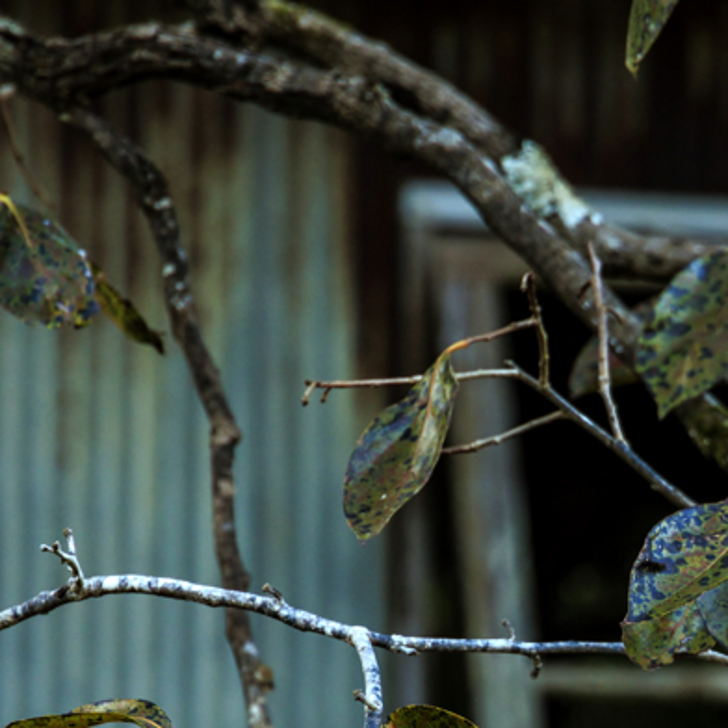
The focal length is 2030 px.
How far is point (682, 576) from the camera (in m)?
0.824
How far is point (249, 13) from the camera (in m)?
1.234
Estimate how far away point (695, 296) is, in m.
1.051
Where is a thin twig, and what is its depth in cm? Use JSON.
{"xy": [602, 348], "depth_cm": 101.0}
